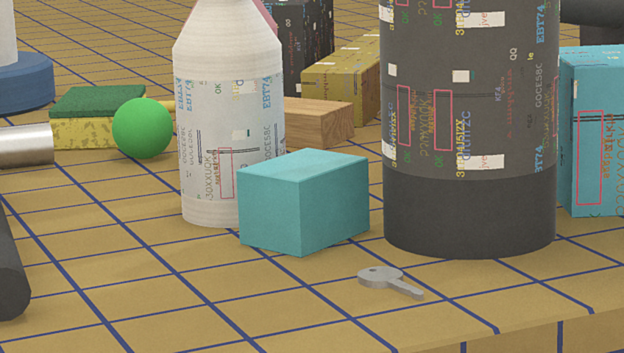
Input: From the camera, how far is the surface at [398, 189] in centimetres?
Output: 63.4 cm
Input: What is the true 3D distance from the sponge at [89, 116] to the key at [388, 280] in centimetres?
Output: 34.2 cm
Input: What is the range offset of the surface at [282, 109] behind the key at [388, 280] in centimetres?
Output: 10.7 cm
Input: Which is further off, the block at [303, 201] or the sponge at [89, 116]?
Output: the sponge
